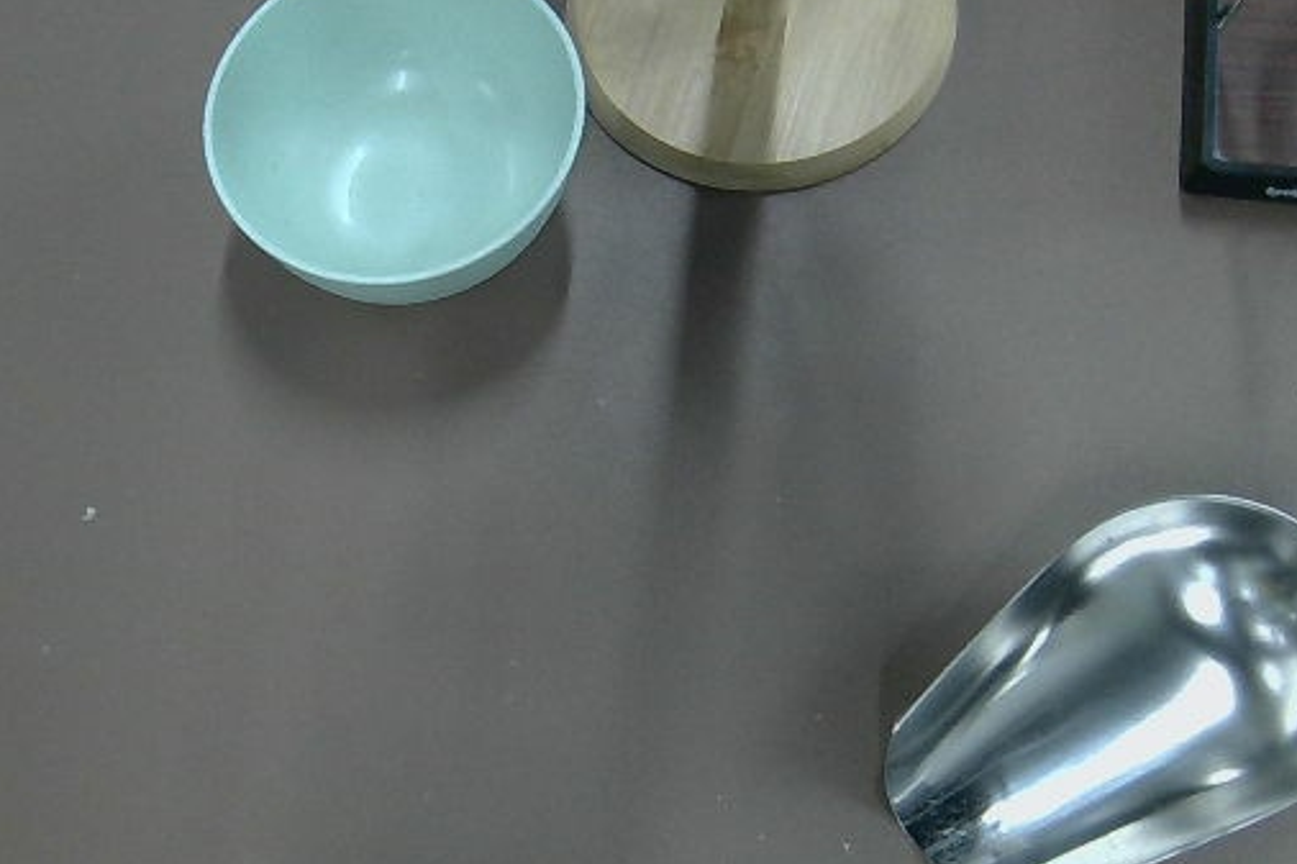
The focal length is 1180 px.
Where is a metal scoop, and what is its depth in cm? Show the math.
Location: (1118, 724)
Endpoints: (1055, 560), (1175, 852)
Size in pixels = √((1175 − 1055)² + (852 − 560)²) = 316 px
Actual size ≈ 9.3 cm
Depth = focal length × actual size / size in pixels = 1180 × 9.3 / 316 = 34.7 cm
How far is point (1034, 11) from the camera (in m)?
0.457
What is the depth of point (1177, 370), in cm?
41.6
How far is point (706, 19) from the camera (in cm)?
45.7
